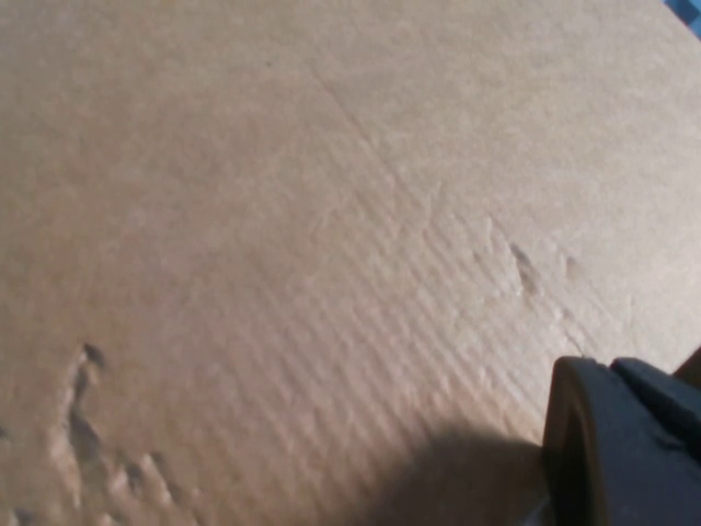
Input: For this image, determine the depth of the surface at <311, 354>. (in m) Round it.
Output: 0.11
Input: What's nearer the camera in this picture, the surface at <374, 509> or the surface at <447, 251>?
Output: surface at <374, 509>
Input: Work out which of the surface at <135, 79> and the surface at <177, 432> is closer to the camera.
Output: surface at <177, 432>
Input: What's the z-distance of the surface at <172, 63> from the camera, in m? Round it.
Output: 0.13
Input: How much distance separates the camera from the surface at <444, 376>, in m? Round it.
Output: 0.12
